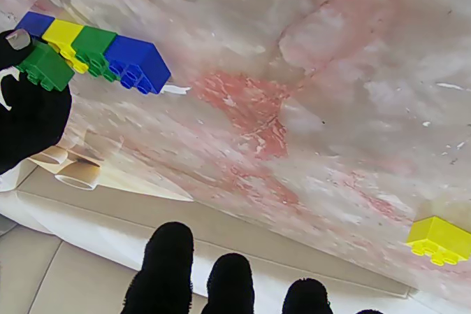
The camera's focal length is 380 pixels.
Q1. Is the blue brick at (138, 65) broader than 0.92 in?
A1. Yes.

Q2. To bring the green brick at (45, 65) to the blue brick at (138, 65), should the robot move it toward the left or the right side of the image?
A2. Right.

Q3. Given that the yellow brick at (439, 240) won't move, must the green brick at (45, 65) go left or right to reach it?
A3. Right.

